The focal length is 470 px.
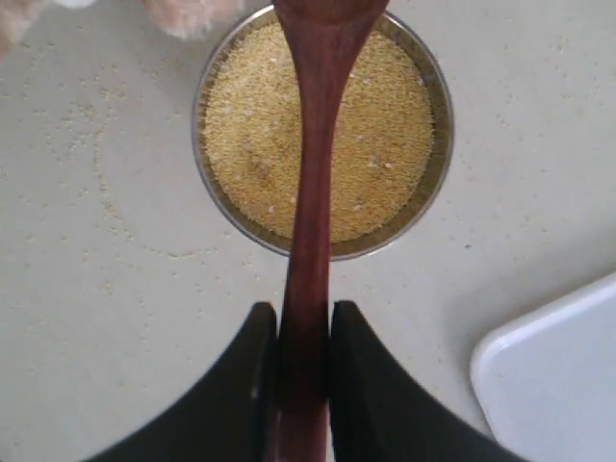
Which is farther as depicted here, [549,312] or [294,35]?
[549,312]

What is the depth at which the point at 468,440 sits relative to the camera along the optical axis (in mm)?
64

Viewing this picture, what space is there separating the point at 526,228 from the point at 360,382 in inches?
10.96

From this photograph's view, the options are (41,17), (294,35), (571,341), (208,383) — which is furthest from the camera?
(571,341)

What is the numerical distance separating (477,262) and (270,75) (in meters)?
0.184

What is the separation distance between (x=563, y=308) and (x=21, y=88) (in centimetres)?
38.0

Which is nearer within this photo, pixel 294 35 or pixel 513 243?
pixel 294 35

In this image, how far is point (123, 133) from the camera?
1.004 ft

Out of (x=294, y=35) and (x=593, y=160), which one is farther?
(x=593, y=160)

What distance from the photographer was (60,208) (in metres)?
0.309

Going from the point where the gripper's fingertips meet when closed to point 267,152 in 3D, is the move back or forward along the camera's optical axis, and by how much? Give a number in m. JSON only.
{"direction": "forward", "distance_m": 0.151}

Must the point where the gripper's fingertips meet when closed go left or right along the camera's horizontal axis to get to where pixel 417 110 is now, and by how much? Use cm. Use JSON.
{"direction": "right", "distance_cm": 6.2}

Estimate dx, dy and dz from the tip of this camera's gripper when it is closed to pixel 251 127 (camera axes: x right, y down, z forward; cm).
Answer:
(-3.0, -7.9, 14.7)

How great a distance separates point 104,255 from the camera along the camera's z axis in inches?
12.33

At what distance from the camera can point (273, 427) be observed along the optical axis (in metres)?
0.099

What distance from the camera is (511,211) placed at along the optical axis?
32.0cm

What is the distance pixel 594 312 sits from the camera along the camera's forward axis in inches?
12.86

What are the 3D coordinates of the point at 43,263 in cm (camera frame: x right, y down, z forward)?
(-17.1, 3.4, 31.3)

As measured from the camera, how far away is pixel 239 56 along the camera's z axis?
0.841 ft

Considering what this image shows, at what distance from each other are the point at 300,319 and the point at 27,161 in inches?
10.87

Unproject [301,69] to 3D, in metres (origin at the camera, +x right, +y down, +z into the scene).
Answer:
(-0.001, -0.034, 0.115)

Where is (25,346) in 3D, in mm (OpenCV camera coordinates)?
(-186, 90, 317)

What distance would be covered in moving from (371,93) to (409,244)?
10.8 centimetres

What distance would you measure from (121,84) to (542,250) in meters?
0.297

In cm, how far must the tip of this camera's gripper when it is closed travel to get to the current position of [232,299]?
20.7

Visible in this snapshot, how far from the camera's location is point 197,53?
0.302m

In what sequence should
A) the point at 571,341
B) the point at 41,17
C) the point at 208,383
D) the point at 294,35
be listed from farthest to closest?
the point at 571,341 → the point at 41,17 → the point at 294,35 → the point at 208,383
